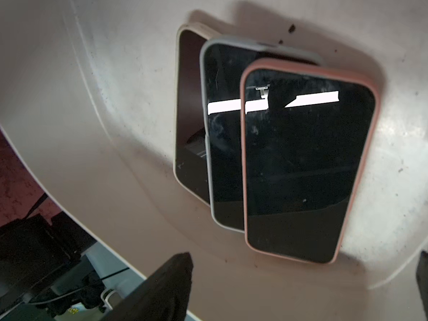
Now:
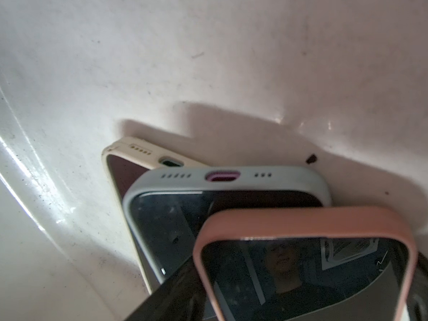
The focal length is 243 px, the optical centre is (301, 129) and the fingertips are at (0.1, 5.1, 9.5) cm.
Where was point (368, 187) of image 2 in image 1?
[325, 48]
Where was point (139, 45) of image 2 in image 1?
out of view
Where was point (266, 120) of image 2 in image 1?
[266, 1]
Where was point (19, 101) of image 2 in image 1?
[104, 3]
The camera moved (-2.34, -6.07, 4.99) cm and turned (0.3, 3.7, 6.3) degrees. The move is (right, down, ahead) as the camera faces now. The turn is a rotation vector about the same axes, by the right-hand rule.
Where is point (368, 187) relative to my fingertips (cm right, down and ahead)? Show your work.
Match in image 1: (325, 48)
Lens distortion: small, but non-square pixels can throw off triangulation
Depth by eye ~ 8.6 cm
Right of the camera ~ 2.4 cm
Down from the camera ~ 1.9 cm
Offset = (right, down, depth) - fingertips = (2.4, 1.9, 8.6) - (0.1, 5.1, 9.5) = (2.3, -3.2, -0.9) cm
Between the fingers? no
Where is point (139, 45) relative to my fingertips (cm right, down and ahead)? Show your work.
Match in image 1: out of view, so can't triangulate
Depth by eye ~ 8.7 cm
Right of the camera ~ -5.8 cm
Down from the camera ~ -2.8 cm
Offset = (right, down, depth) - fingertips = (-5.8, -2.8, 8.7) - (0.1, 5.1, 9.5) = (-5.9, -7.9, -0.8) cm
Between the fingers? no
